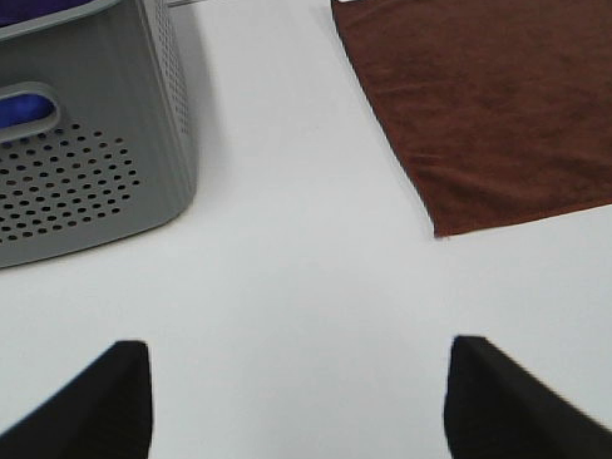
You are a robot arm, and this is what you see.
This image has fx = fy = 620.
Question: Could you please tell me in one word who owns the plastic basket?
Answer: Unknown

Question: What's the distance between the point at (341, 285) and the towel located at (524, 85), in cm? Tell me briefly.
Answer: My estimate is 26.5 centimetres.

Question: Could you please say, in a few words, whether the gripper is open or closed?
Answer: It appears open.

Question: Please tell me whether the towel located at (524, 85) or the point at (79, 25) is farther from the camera. Tell me briefly.
Answer: The towel located at (524, 85) is deeper.

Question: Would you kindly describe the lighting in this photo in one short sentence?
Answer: The scene is brightly and fairly evenly lit.

